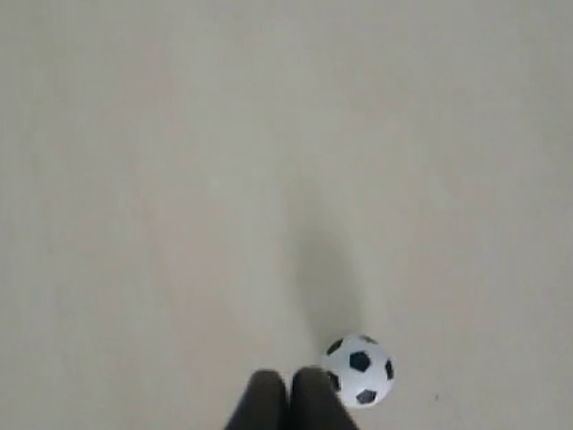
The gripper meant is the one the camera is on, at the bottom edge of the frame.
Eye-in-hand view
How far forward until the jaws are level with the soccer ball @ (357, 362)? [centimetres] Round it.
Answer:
Looks like 18cm.
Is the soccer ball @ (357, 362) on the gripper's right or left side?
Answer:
Right for the soccer ball @ (357, 362).
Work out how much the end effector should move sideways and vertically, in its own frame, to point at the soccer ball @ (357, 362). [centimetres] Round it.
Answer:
Shift 3cm right and 10cm down.
